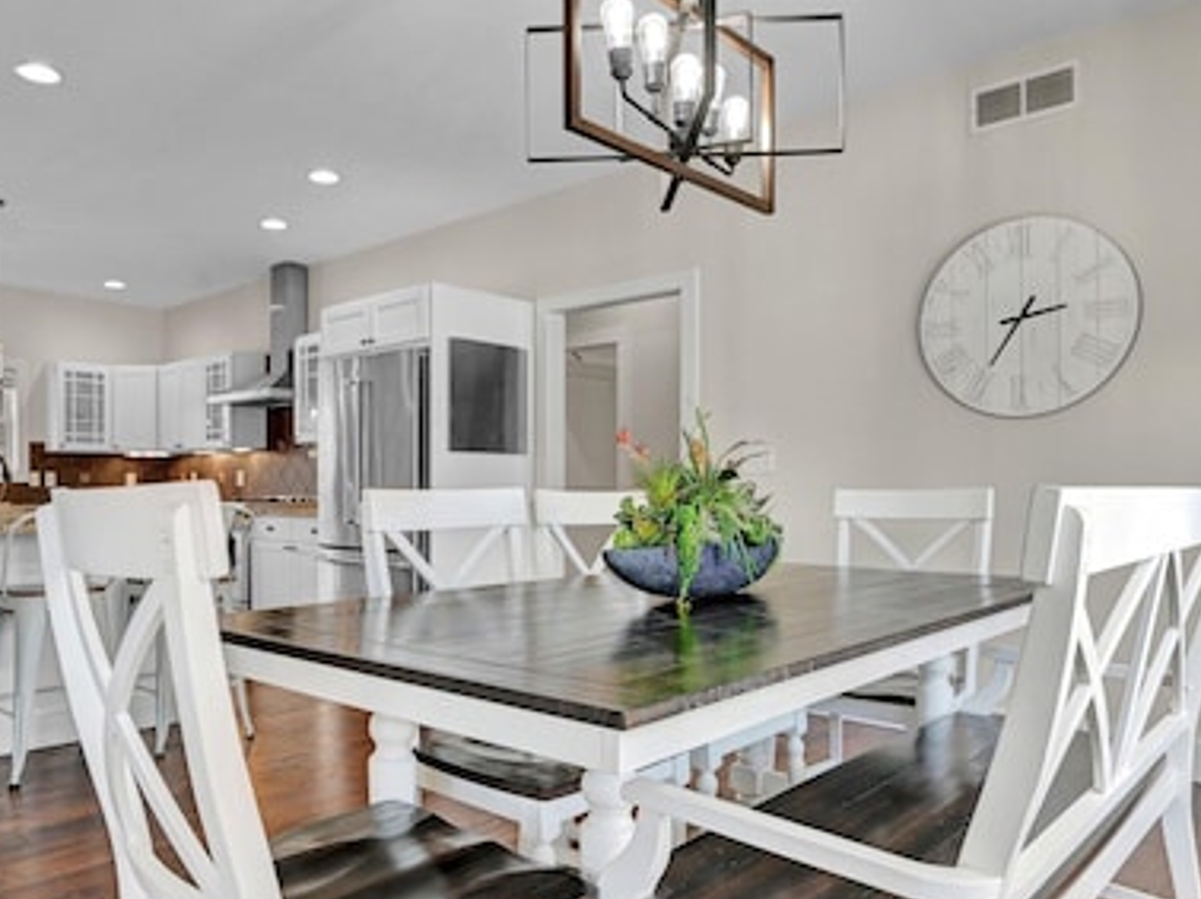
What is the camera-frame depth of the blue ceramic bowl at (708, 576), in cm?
181.3
